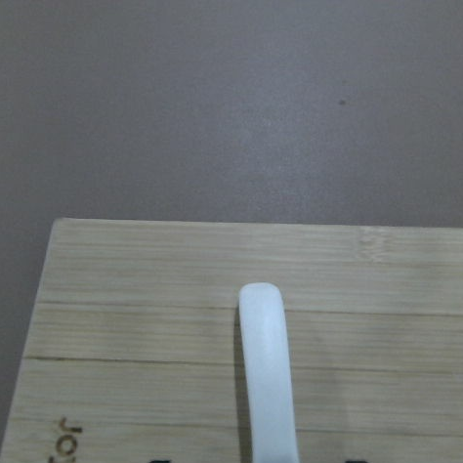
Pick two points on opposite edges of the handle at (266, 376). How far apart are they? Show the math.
Real size ≈ 1.5 cm
Endpoints: (246, 378), (290, 374)
Size in pixels = √((290 - 246)² + (378 - 374)²) = 44 px
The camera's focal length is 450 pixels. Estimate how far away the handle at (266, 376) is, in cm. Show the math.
Distance = focal length × real size / size in pixels = 450 × 1.5 / 44 = 15.3 cm
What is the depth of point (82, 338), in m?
0.180
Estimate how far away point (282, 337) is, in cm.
16.4
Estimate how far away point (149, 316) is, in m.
0.184
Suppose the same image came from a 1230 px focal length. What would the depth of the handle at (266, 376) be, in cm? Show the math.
Distance = focal length × real size / size in pixels = 1230 × 1.5 / 44 = 41.9 cm
